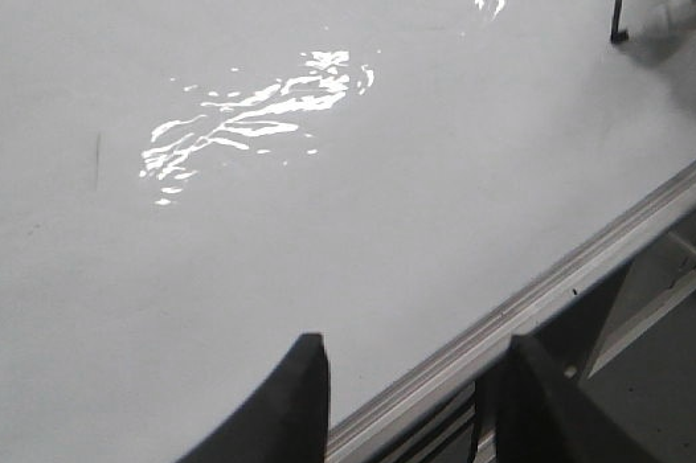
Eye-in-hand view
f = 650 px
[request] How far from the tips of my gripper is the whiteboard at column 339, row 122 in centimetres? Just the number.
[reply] 13.3
